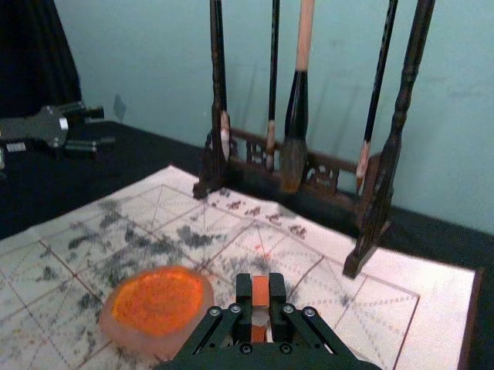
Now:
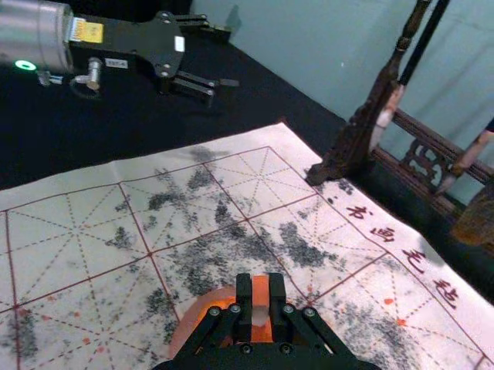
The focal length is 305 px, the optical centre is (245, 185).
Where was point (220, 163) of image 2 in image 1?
[124, 205]
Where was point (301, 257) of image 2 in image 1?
[195, 243]
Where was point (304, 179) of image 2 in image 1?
[193, 196]
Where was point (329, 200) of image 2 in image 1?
[213, 203]
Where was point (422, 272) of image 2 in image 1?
[280, 224]
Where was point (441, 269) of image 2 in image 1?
[294, 219]
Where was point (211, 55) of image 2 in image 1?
[105, 136]
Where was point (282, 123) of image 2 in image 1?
[170, 166]
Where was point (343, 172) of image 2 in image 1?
[218, 182]
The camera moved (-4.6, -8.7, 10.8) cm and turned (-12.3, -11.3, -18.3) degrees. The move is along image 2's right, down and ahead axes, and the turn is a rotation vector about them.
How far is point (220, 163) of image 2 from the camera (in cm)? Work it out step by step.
Same point in image 1: (124, 205)
Lens distortion: small
With the camera's turn undone = (124, 205) rotated by (12.3, 11.3, 18.3) degrees = (197, 112)
Shift in y = 112 - 163 = -51 px
Pixels from centre = 112 - 185 = -73 px
Depth = (focal length · move down - pixels from centre · move ahead) / shift = (305 · (-8.7) - (-73) · 10.8) / (-51) = (-2653.5 - (-788.4)) / (-51) = -1865.1 / (-51) = 36.6 cm
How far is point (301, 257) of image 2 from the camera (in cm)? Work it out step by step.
Same point in image 1: (195, 243)
Lens distortion: small
With the camera's turn undone = (195, 243) rotated by (12.3, 11.3, 18.3) degrees = (250, 169)
Shift in y = 169 - 257 = -88 px
Pixels from centre = 169 - 185 = -16 px
Depth = (focal length · move down - pixels from centre · move ahead) / shift = (305 · (-8.7) - (-16) · 10.8) / (-88) = (-2653.5 - (-172.8)) / (-88) = -2480.7 / (-88) = 28.2 cm
